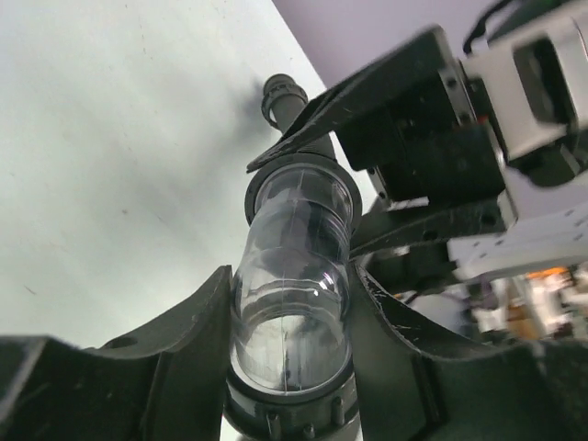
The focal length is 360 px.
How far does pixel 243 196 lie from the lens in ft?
1.553

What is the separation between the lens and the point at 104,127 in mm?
364

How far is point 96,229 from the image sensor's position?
1.076 feet

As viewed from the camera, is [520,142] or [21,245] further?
[21,245]

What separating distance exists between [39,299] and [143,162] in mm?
167

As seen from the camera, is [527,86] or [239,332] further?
[527,86]

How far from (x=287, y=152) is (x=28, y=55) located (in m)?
0.299

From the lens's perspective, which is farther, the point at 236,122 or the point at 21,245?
the point at 236,122

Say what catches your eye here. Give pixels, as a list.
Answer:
- dark ribbed ring (289,409)

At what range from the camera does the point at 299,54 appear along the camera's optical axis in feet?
2.283

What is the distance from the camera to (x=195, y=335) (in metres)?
0.080

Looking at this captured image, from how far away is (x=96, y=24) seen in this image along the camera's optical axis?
1.293 feet

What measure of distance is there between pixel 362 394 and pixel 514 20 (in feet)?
0.758

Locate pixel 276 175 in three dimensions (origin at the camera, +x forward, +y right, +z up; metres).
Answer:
(0.208, -0.012, 0.028)

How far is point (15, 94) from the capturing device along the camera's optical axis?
1.030 feet

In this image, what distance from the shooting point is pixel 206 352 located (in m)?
0.087

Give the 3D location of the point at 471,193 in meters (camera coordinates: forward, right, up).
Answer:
(0.194, 0.094, 0.016)

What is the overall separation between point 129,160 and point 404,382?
1.222ft
